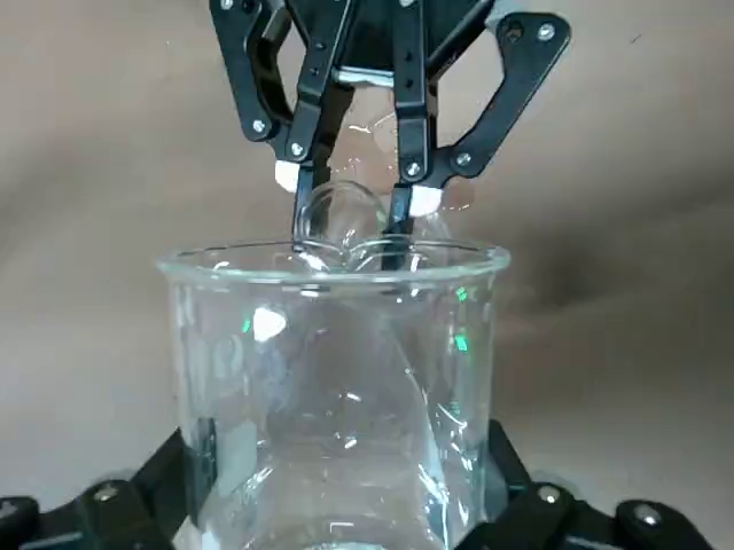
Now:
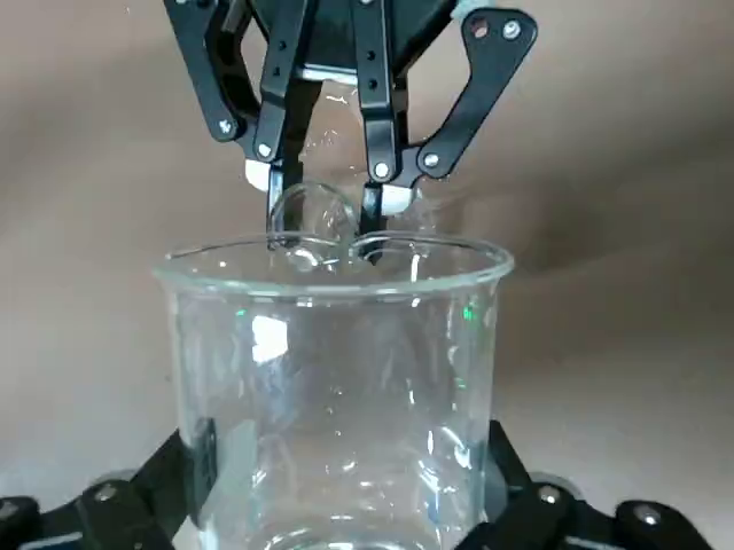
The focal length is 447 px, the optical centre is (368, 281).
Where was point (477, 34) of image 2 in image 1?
[512, 36]
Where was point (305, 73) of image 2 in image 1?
[341, 75]
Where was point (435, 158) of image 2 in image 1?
[467, 157]
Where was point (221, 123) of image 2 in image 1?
[256, 123]
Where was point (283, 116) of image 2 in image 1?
[318, 115]
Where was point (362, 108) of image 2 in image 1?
[397, 107]
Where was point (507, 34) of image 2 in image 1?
[541, 36]
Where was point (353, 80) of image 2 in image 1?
[389, 82]
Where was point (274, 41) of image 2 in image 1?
[314, 42]
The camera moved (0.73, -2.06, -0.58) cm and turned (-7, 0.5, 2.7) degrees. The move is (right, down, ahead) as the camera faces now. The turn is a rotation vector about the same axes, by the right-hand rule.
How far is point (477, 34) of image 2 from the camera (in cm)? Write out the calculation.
In image 1: (512, 36)
Lens distortion: small
With the camera's turn undone = (512, 36) rotated by (7, -0.5, -2.7) degrees = (505, -47)
Parallax in y = -47 − 34 = -81 px
Pixels from centre = -47 − 281 = -328 px
Depth = (focal length × move down − pixels from centre × move ahead) / parallax = (447 × (-2.06) − (-328) × (-0.58)) / (-81) = (-920.82 − 190.24) / (-81) = -1111.06 / (-81) = 13.7 cm
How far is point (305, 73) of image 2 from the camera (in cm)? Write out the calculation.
In image 1: (341, 75)
Lens distortion: small
With the camera's turn undone = (341, 75) rotated by (7, -0.5, -2.7) degrees = (323, 6)
Parallax in y = 6 − 73 = -67 px
Pixels from centre = 6 − 281 = -275 px
Depth = (focal length × move down − pixels from centre × move ahead) / parallax = (447 × (-2.06) − (-275) × (-0.58)) / (-67) = (-920.82 − 159.5) / (-67) = -1080.32 / (-67) = 16.1 cm
